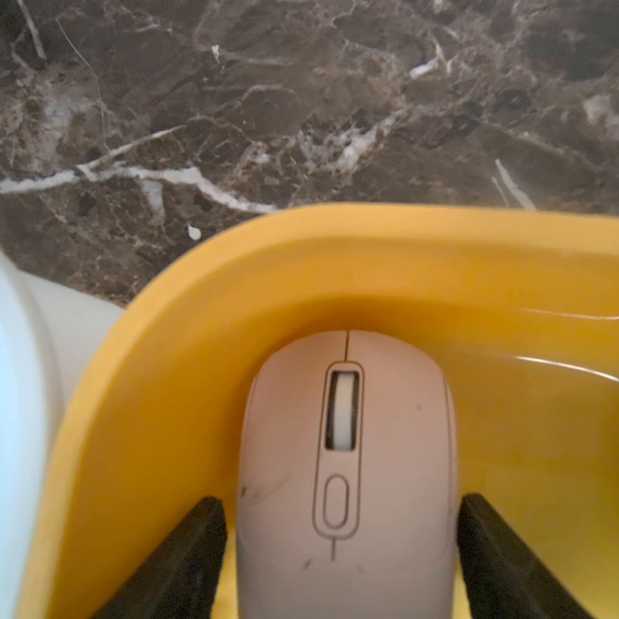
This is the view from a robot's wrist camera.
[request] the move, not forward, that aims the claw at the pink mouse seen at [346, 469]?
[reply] 0.1 cm right, 2.2 cm up
